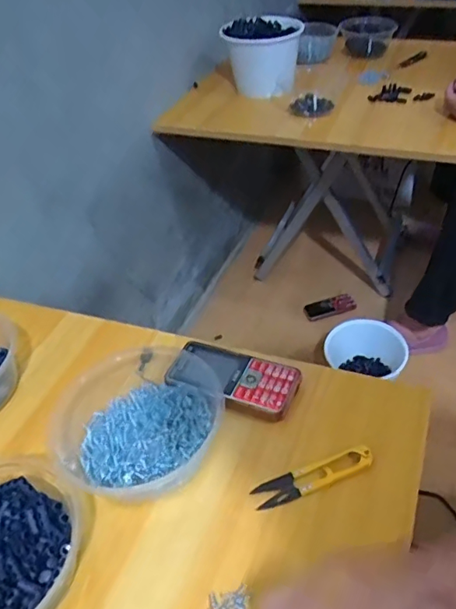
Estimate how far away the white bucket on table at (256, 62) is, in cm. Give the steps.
Opposite edges: (219, 30), (303, 30)
Physical size ~ 17.8 cm
Size in the image = 303 - 219 = 84 px
Focal length ~ 510 px
Depth = focal length * physical size / size in the image = 510 * 17.8 / 84 = 108.1 cm
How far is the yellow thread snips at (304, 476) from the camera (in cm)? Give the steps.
Opposite edges: (257, 507), (372, 460)
Physical size ~ 10.6 cm
Size in the image = sqrt((372 - 257)**2 + (507 - 460)**2) = 124 px
Depth = focal length * physical size / size in the image = 510 * 10.6 / 124 = 43.6 cm
